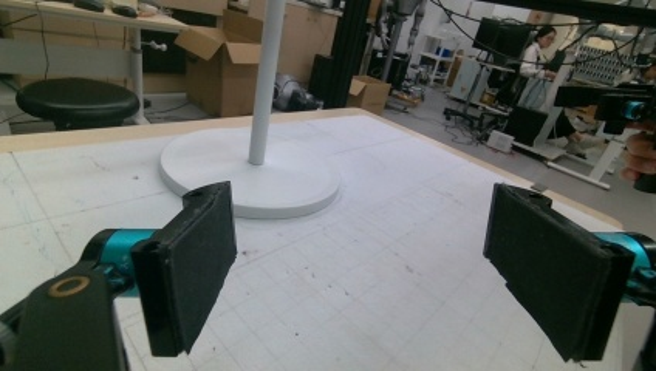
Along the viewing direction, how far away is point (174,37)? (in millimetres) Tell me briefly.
Point (174,37) appears at a camera distance of 2303 millimetres.
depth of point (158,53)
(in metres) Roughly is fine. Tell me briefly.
Measured from the camera, point (158,53) is 2.32 metres away.
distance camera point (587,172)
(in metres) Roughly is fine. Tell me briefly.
The z-distance from the camera to point (587,172) is 3.14 metres.
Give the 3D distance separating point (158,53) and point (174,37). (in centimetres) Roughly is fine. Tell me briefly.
Point (174,37) lies at a distance from point (158,53) of about 15 centimetres.
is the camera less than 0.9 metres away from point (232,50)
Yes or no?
No.
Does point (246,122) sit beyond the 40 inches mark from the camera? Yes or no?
No.
